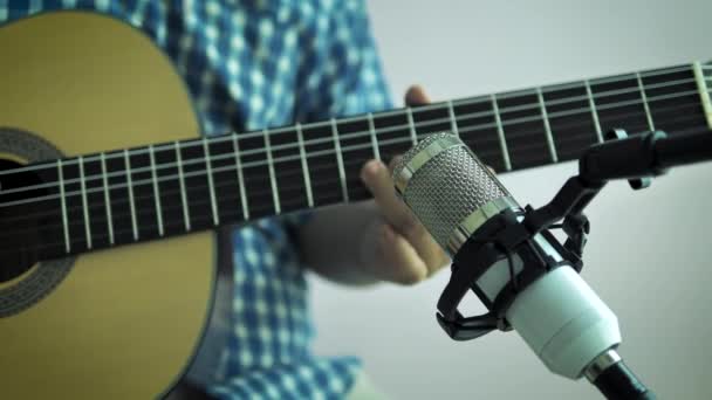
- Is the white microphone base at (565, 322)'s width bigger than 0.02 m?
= Yes
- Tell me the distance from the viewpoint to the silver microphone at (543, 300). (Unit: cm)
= 51.1
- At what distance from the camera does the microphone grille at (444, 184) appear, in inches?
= 21.6
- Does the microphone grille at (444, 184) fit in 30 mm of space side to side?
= No
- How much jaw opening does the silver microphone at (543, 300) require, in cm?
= 4.6
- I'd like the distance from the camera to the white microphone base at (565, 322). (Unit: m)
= 0.502
